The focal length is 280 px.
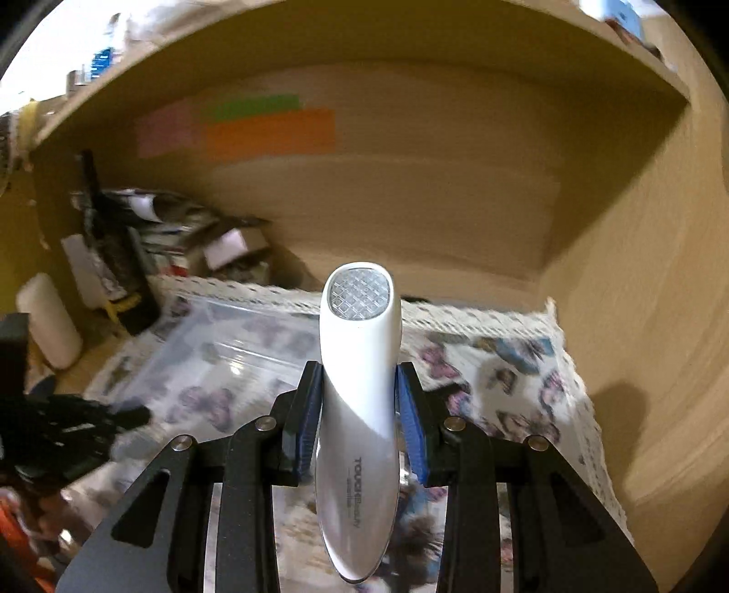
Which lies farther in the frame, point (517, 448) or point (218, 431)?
point (218, 431)

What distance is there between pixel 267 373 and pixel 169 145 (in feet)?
1.358

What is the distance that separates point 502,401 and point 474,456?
243 millimetres

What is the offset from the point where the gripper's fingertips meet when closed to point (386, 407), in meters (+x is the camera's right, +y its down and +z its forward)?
(0.011, 0.006, -0.022)

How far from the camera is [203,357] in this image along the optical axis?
30.7 cm

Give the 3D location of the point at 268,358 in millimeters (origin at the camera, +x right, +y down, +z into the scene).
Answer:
(-103, 65, 312)

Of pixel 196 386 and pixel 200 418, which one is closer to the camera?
pixel 200 418

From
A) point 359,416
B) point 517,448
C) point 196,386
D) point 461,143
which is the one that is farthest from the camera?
point 461,143

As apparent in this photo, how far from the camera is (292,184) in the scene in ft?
1.224

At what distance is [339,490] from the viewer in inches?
3.43

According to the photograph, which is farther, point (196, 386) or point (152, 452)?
point (196, 386)

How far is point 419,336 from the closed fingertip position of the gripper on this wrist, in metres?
0.229

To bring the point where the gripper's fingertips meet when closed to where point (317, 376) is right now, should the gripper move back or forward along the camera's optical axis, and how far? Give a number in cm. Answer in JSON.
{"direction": "back", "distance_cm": 1.8}

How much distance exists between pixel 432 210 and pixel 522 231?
0.137 meters

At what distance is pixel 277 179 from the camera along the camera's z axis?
1.215ft

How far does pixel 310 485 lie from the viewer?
0.198 meters

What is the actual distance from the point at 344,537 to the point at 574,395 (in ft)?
0.939

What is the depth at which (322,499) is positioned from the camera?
0.086m

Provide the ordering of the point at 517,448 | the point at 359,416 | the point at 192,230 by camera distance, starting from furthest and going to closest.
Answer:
the point at 192,230, the point at 359,416, the point at 517,448

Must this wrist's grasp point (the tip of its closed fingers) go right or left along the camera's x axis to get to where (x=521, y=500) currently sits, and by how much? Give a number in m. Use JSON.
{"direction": "right", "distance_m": 0.044}

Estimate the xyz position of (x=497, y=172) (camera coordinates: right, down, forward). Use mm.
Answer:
(185, -171, 309)

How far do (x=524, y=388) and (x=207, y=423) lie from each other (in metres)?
0.347

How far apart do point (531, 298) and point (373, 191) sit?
0.981ft

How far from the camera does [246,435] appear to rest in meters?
0.072

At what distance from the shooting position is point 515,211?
33.2 cm

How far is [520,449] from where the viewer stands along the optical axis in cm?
6.7

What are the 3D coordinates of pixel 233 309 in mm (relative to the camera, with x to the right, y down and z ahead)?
(-173, 10, 367)
